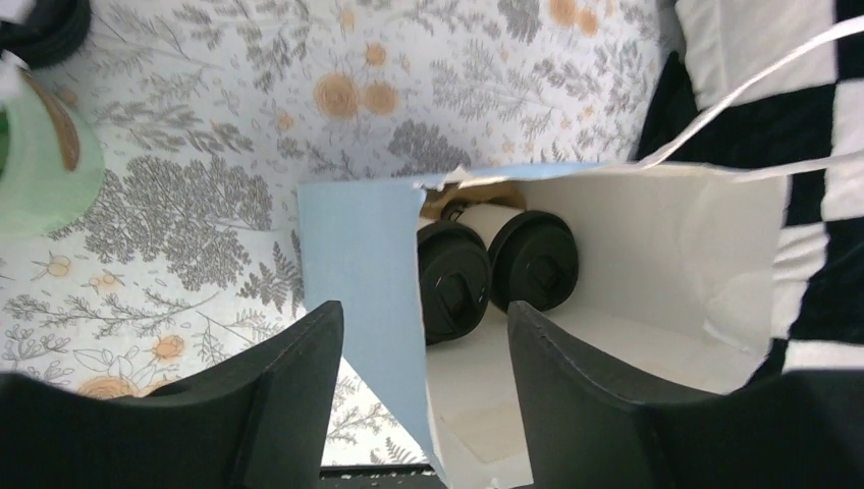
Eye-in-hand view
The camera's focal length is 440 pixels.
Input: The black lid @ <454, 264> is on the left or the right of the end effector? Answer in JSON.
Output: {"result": "right"}
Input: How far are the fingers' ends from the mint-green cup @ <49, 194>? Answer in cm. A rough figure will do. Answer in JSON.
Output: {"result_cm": 22}
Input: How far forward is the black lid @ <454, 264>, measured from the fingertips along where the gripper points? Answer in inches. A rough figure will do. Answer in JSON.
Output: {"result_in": 4}
